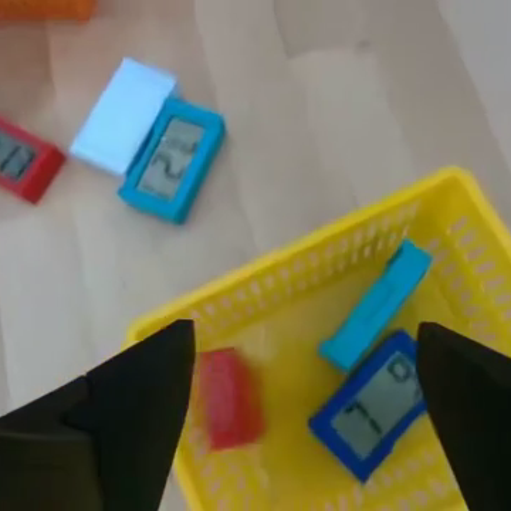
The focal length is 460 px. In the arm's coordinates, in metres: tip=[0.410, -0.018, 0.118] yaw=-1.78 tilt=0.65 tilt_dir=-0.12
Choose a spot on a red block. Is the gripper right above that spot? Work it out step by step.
Red block: pixel (0, 151)
Going straight down, the gripper lands at: (300, 371)
Gap right in the picture: about -0.163 m
Gap up in the picture: about 0.119 m
Picture right, in the arm's axes = (cos(yaw), sin(yaw)) = (cos(-1.78), sin(-1.78)) = (-0.208, -0.978)
Picture up, in the arm's axes = (-sin(yaw), cos(yaw)) = (0.978, -0.208)
Move = gap right * picture right + gap up * picture up = -0.163 * (-0.208, -0.978) + 0.119 * (0.978, -0.208) = (0.150, 0.135) m
Target = tip + move = (0.410, -0.018) + (0.150, 0.135) = (0.560, 0.117) m
Distance to move = sqrt(0.150^2 + 0.135^2) = 0.202 m
Lined up (within 0.02 m)? 0.202 >= 0.02, so no
